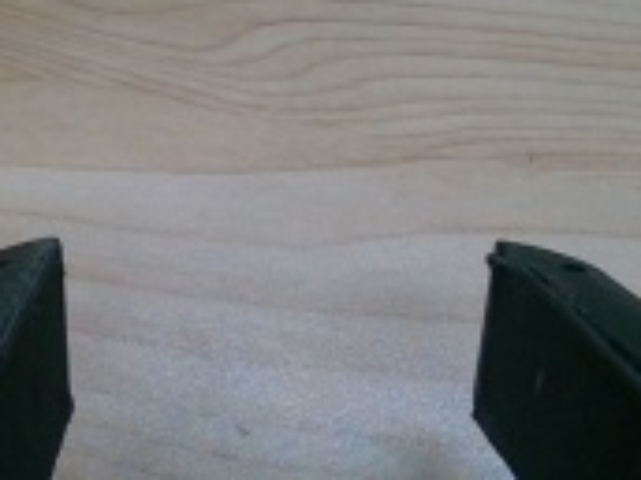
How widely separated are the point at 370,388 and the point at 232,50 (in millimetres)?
78

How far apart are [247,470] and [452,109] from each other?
8.0 cm

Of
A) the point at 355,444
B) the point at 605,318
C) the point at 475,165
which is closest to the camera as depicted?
the point at 605,318

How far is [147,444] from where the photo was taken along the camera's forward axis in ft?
0.392

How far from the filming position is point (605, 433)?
3.11 inches

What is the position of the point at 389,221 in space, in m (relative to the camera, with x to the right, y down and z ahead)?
(0.011, -0.003, 0.144)

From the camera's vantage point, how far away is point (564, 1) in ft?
0.582

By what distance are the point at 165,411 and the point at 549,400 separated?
0.059m

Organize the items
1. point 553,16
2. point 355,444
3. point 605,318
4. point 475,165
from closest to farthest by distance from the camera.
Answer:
point 605,318 → point 355,444 → point 475,165 → point 553,16

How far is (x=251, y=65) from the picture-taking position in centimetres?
16.4

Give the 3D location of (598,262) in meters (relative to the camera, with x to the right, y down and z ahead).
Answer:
(0.045, 0.004, 0.142)

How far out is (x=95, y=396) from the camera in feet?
0.404

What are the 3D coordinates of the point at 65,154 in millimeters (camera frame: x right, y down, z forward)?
(-48, -16, 149)

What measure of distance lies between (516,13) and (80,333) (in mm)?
110

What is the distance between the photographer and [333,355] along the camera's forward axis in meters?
0.130

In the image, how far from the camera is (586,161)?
154 millimetres

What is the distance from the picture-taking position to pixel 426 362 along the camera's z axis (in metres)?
0.130

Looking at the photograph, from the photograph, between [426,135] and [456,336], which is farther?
[426,135]

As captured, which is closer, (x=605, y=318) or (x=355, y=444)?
(x=605, y=318)

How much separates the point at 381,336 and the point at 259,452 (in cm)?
2.8

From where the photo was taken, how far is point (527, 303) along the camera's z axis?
0.305 ft
